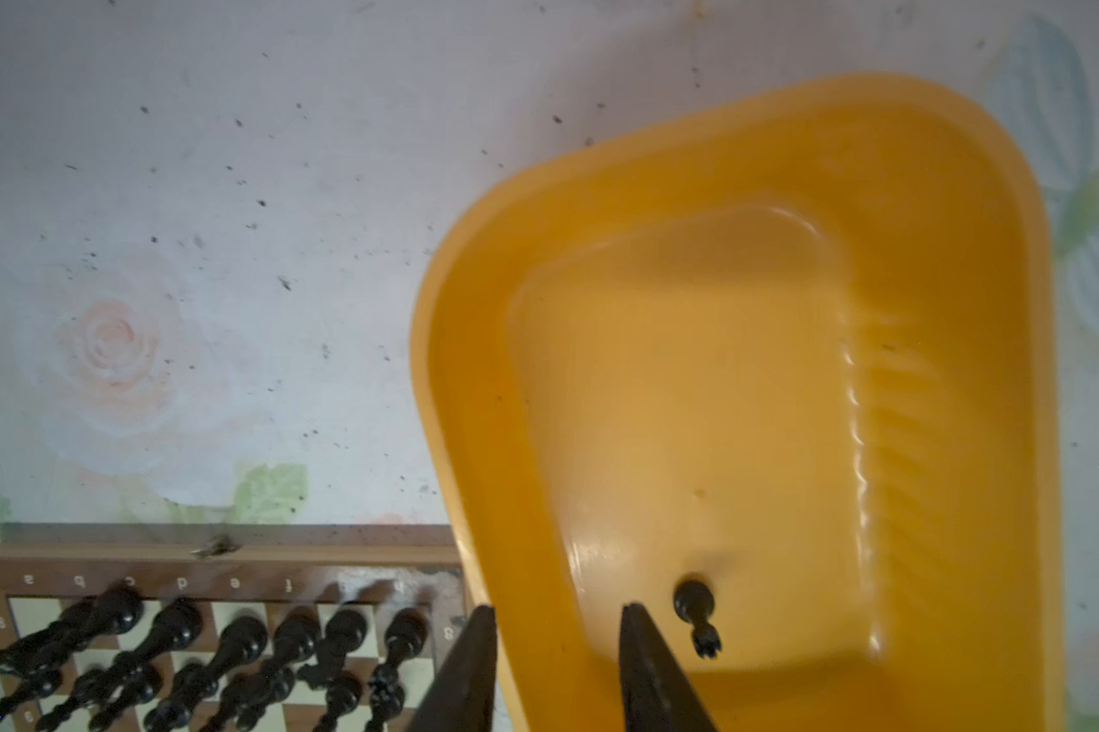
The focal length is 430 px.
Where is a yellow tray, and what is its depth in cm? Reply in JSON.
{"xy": [734, 342], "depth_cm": 17.4}
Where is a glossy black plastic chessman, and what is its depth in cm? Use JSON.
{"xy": [245, 637], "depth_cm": 19.3}
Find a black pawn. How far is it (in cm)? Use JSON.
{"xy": [692, 596], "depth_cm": 19.0}
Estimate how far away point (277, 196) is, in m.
0.18
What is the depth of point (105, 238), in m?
0.18
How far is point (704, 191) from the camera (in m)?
0.15
